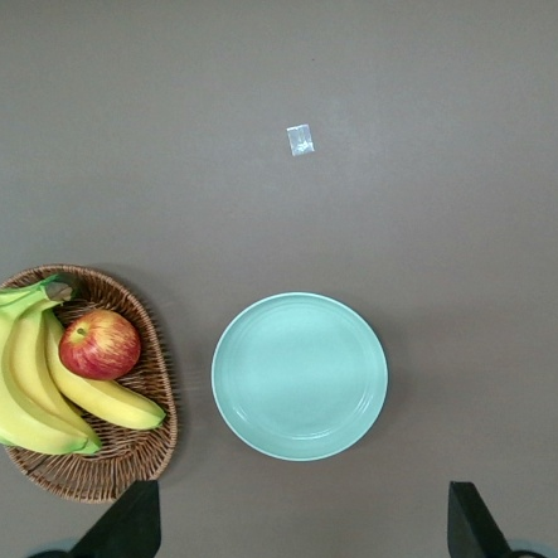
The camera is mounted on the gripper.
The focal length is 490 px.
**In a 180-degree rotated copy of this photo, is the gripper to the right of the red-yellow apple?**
No.

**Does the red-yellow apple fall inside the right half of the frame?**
No.

